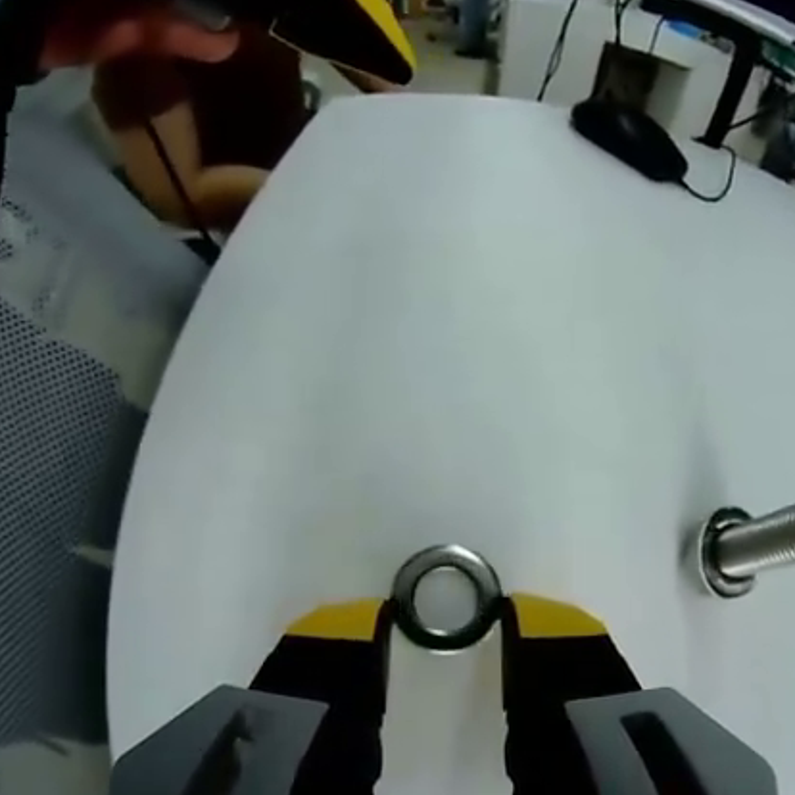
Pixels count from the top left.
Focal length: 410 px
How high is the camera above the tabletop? 14.1 centimetres.
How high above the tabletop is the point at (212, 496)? 0.0 centimetres.
